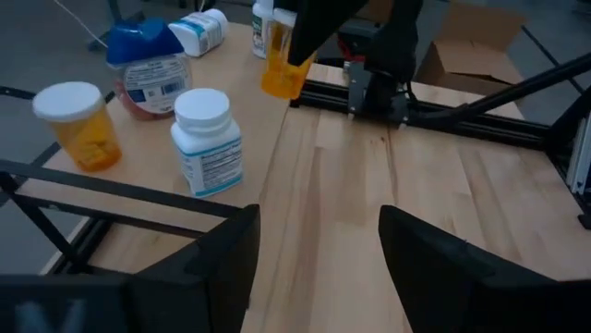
Any idea how wide the white bottle at pixel (208, 139) is? -> About 4.8cm, judging by the image.
Distance of the blue bottle at pixel (147, 68) from the lens? -> It's roughly 28.3cm from the lens.
What gripper opening do I need for the orange bottle at pixel (78, 125)? -> It measures about 5.0cm.
